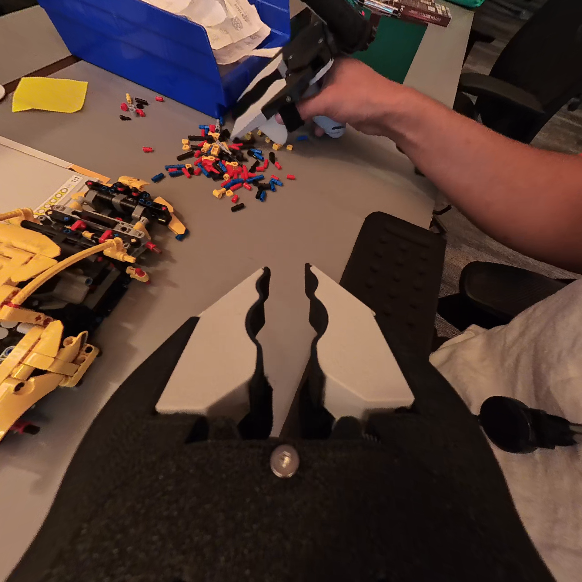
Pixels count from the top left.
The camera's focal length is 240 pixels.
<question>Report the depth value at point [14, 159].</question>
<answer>27.5 cm</answer>
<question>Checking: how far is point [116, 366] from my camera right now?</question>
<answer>20.0 cm</answer>
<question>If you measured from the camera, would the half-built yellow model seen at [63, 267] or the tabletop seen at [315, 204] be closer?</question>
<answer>The half-built yellow model</answer>
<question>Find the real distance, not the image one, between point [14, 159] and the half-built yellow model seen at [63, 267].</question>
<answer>23.2 cm</answer>
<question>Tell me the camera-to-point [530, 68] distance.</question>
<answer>74.5 cm</answer>
